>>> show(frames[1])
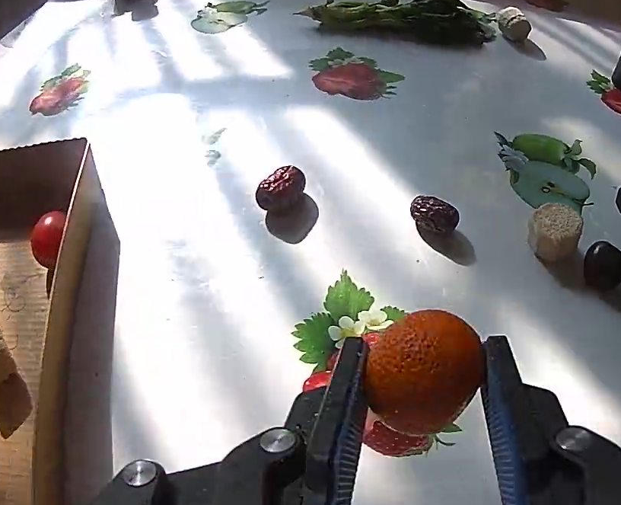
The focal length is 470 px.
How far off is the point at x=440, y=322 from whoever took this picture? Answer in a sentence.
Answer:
It's about 11.2cm away.
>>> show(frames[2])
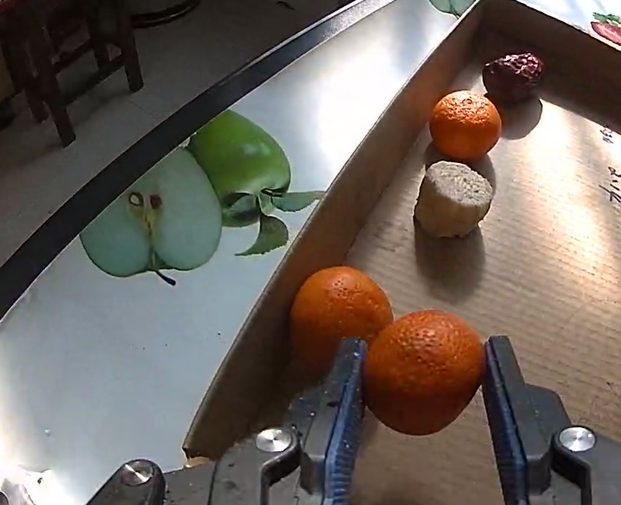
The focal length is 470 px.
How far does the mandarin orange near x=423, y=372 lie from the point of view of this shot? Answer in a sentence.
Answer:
That's 10.5cm.
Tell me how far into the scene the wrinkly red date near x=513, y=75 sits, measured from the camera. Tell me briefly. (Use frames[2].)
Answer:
21.8cm or so.
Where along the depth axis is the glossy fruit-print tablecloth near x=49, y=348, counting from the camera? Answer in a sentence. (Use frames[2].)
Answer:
The camera is 14.0cm from the glossy fruit-print tablecloth near x=49, y=348.
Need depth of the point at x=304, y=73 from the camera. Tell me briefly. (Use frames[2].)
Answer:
Looks like 21.5cm.
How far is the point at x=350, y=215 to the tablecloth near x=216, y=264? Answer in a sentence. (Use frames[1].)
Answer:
That's roughly 7.9cm.
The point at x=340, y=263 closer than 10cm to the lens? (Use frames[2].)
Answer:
No.
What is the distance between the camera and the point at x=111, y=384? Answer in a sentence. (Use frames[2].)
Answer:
I'd say 14.2cm.
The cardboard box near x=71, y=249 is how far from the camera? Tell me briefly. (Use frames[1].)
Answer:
Roughly 22.2cm from the viewpoint.
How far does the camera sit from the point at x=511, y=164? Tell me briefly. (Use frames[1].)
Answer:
Looks like 29.0cm.
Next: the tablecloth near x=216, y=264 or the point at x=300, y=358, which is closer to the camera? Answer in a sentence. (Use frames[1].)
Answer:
That would be the point at x=300, y=358.
